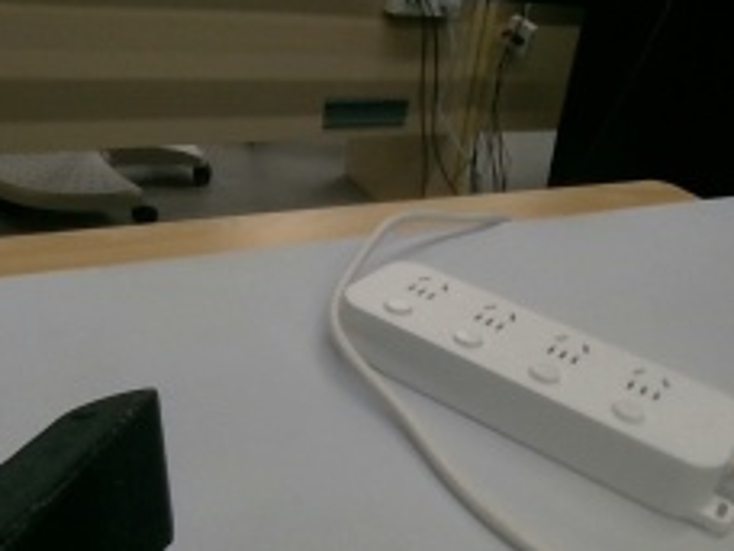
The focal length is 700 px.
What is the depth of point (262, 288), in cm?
41.9
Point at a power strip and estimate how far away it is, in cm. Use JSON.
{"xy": [606, 410], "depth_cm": 31.2}
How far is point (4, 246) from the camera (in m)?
0.453
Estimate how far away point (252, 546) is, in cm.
26.7
